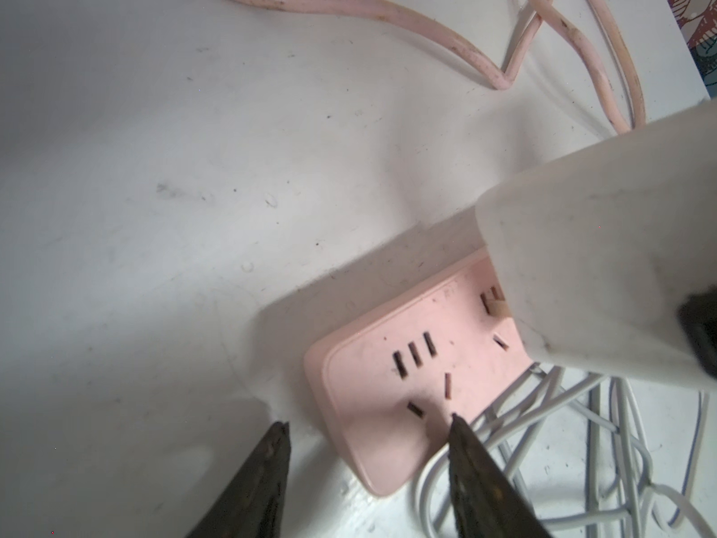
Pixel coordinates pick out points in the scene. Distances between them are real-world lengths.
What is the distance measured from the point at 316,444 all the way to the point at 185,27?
0.142 metres

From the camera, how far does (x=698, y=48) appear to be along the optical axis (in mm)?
386

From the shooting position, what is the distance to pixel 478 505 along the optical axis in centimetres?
6.9

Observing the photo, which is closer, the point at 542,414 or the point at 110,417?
the point at 110,417

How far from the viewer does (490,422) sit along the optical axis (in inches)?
5.37

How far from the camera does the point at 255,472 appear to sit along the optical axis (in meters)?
0.075

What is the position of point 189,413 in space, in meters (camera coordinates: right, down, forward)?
(-0.050, 0.040, 0.091)

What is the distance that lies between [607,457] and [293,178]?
0.715ft

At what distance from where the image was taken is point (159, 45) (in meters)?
0.100

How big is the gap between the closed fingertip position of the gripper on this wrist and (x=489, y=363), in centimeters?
4.9

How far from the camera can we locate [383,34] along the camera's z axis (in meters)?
0.138

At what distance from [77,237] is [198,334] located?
4.0cm

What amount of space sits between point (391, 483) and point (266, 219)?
0.086 metres

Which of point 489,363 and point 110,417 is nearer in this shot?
point 110,417

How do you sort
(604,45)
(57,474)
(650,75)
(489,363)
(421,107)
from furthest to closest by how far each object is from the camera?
(650,75), (604,45), (421,107), (489,363), (57,474)

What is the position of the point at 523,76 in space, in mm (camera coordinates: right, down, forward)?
(102, -111, 182)

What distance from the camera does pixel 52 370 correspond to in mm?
79

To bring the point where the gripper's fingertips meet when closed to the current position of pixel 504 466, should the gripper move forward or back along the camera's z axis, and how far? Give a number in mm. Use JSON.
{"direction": "forward", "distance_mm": 42}

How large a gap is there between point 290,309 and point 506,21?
8.29 inches

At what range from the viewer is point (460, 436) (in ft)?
0.274

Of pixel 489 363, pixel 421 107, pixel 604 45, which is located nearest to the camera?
pixel 489 363

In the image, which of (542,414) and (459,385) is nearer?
(459,385)

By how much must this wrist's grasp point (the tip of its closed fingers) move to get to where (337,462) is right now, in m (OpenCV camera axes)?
(-0.009, 0.015, 0.011)

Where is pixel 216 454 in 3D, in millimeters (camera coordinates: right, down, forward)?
(-43, 52, 92)

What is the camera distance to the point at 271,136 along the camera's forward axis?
111 mm

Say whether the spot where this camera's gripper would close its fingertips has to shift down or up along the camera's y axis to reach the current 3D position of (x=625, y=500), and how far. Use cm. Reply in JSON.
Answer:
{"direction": "down", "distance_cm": 7.4}

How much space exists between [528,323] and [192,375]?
0.329 feet
